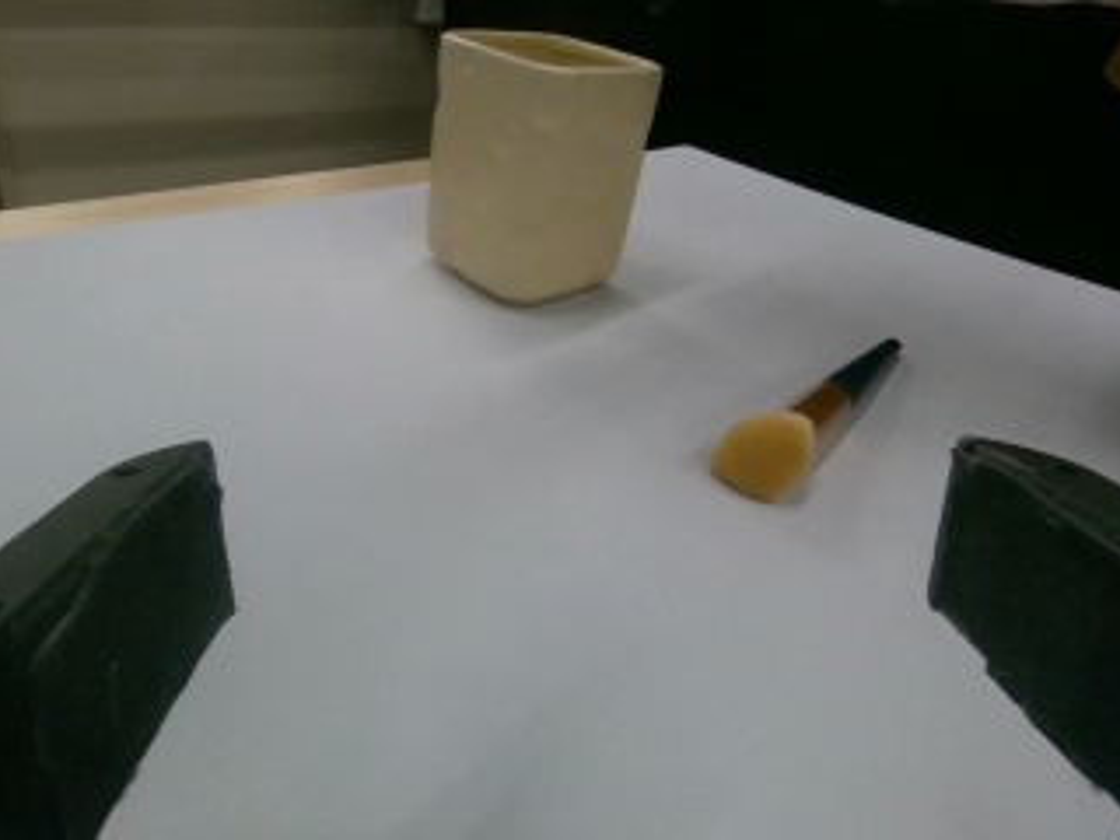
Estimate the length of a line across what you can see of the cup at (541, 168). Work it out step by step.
Physical size: about 9.7 cm
Edge pixels: (433, 160), (639, 176)
Size in pixels = sqrt((639 - 433)^2 + (176 - 160)^2) = 207 px
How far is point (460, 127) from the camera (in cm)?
33.7
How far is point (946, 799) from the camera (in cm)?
17.6
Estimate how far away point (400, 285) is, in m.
0.370
